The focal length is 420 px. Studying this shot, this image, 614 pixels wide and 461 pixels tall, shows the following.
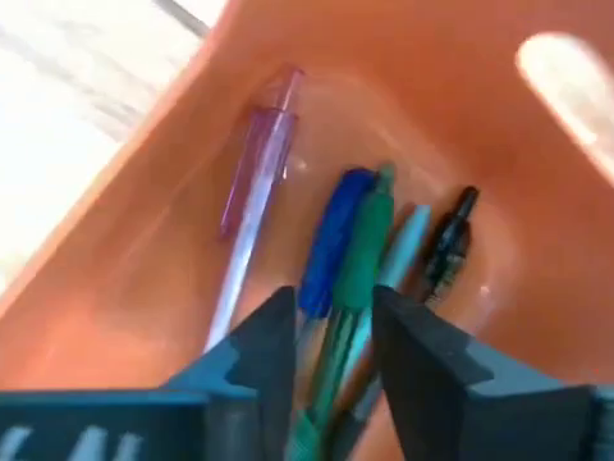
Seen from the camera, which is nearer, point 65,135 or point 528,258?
point 65,135

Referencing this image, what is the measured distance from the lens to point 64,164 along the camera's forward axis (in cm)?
12.1

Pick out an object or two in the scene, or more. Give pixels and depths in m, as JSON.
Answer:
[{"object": "salmon bin", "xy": [138, 295], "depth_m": 0.133}, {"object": "green pen", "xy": [369, 237], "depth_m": 0.134}]

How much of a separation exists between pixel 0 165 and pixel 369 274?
11.5 centimetres

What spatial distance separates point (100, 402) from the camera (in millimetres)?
34

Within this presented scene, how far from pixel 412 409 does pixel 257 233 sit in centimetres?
7.4

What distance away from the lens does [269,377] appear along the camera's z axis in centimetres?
6.4

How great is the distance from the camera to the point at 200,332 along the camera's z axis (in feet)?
0.458

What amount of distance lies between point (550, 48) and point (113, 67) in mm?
144

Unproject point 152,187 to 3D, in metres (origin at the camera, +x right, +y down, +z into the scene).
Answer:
(-0.044, -0.012, 0.118)

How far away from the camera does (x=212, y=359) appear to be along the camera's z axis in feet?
0.216

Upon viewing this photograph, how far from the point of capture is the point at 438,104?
0.129m

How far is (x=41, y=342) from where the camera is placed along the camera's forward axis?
124 millimetres

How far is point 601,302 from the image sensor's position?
12.8cm

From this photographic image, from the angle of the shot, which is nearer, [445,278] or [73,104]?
[73,104]

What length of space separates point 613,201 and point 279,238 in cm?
10.2

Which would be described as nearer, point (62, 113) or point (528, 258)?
point (62, 113)

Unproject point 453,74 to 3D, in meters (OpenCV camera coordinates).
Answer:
(0.042, -0.044, 0.118)
